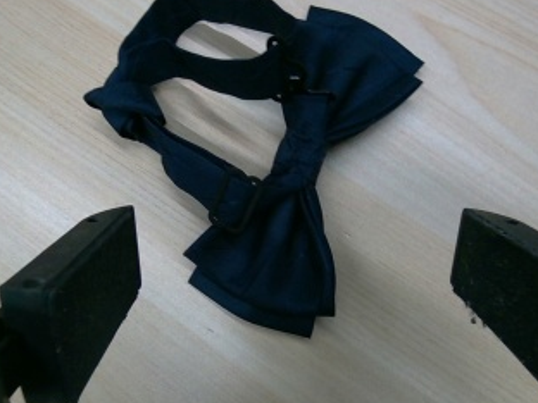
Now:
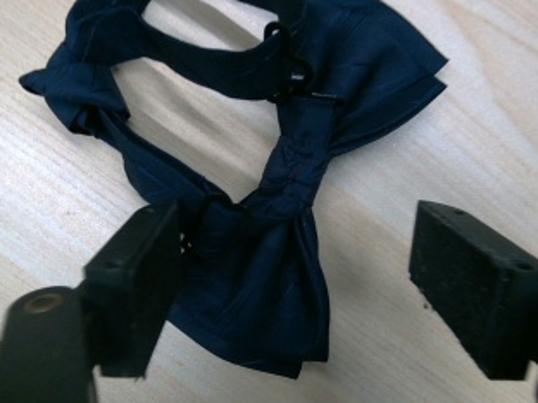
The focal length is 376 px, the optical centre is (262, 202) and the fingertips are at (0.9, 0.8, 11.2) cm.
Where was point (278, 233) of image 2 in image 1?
[287, 204]
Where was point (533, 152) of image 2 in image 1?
[509, 135]
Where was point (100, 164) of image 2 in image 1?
[143, 163]
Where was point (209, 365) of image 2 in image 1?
[234, 329]
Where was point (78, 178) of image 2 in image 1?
[125, 175]
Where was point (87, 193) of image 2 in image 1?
[132, 187]
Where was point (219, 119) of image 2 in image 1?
[237, 122]
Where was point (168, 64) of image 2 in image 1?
[194, 80]
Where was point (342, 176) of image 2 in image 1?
[341, 163]
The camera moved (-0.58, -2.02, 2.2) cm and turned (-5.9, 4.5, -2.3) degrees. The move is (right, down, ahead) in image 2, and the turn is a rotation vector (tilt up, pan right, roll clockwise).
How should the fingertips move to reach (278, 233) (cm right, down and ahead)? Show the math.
Same point in image 1: (287, 204)
Lens distortion: small
With the camera's turn undone = (287, 204) rotated by (5.9, -4.5, 2.3) degrees = (258, 166)
Disparity in y = 166 - 233 = -67 px
Pixels from centre = 166 - 202 = -36 px
Depth = (focal length * move down - pixels from centre * move ahead) / disparity = (376 * (-2.02) - (-36) * 2.2) / (-67) = (-759.52 - (-79.2)) / (-67) = -680.32 / (-67) = 10.2 cm
Right of the camera = (x - centre x) * depth / focal length = (278 - 262) * 10.2 / 376 = 0.4 cm
Down from the camera = (y - centre y) * depth / focal length = (233 - 202) * 10.2 / 376 = 0.8 cm
From the fingertips = (right, down, depth) - fingertips = (0.4, 0.8, 10.2) - (0.9, 0.8, 11.2) = (-0.5, 0.0, -1.0) cm
Would closing now pinch that exact spot? yes
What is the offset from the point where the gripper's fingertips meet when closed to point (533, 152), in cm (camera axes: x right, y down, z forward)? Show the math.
Same point in image 1: (509, 135)
Lens distortion: small
With the camera's turn undone = (509, 135) rotated by (5.9, -4.5, 2.3) degrees = (477, 108)
Disparity in x = 477 - 533 = -56 px
Pixels from centre = 477 - 262 = 215 px
Depth = (focal length * move right - pixels from centre * move ahead) / disparity = (376 * (-0.58) - 215 * 2.2) / (-56) = (-218.08 - 473) / (-56) = -691.08 / (-56) = 12.3 cm
Right of the camera = (x - centre x) * depth / focal length = (533 - 262) * 12.3 / 376 = 8.9 cm
Down from the camera = (y - centre y) * depth / focal length = (152 - 202) * 12.3 / 376 = -1.6 cm
From the fingertips = (right, down, depth) - fingertips = (8.9, -1.6, 12.3) - (0.9, 0.8, 11.2) = (8.0, -2.4, 1.1) cm
Would closing now pinch that exact spot? no
